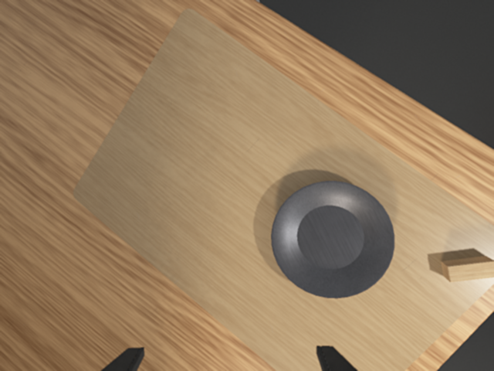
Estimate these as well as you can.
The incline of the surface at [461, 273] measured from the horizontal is 0°.
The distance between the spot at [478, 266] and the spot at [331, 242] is 18.4 centimeters.
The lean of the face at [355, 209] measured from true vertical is 64°.
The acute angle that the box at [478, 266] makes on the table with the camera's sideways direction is 12°.
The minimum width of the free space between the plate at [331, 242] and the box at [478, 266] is 6.7 centimeters.
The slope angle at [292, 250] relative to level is 26°.
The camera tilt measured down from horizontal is 77°.
